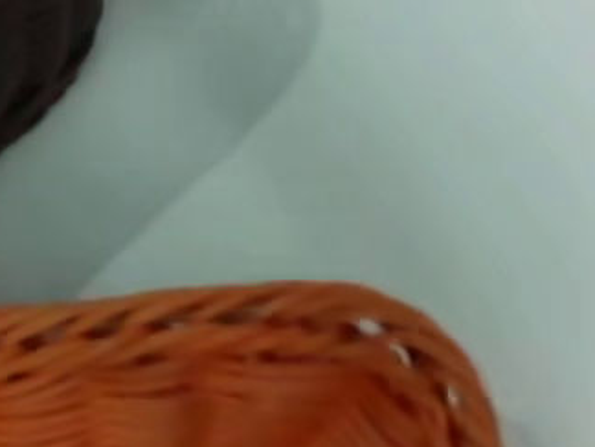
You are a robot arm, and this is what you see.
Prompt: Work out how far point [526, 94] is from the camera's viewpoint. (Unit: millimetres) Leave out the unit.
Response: 345

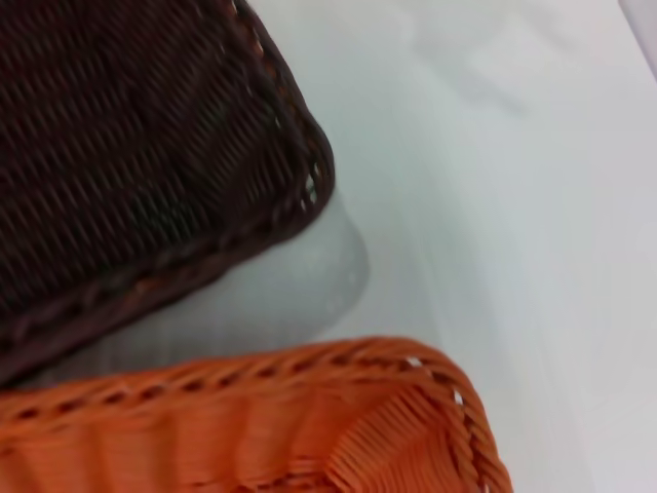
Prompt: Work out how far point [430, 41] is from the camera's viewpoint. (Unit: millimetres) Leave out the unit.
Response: 404

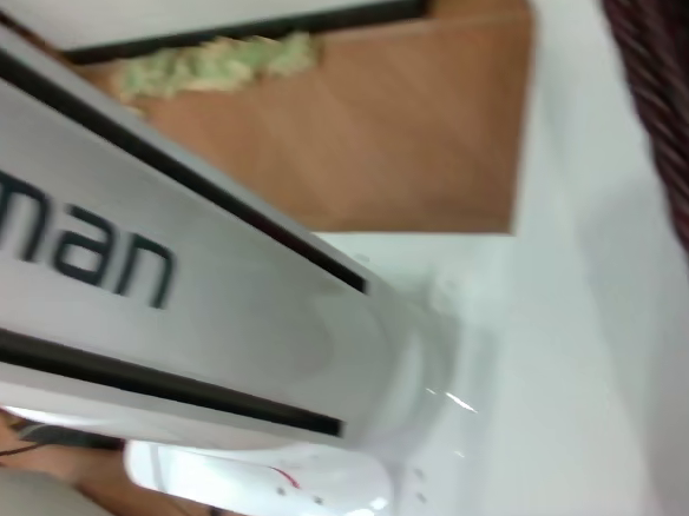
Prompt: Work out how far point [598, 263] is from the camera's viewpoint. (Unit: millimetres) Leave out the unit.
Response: 317

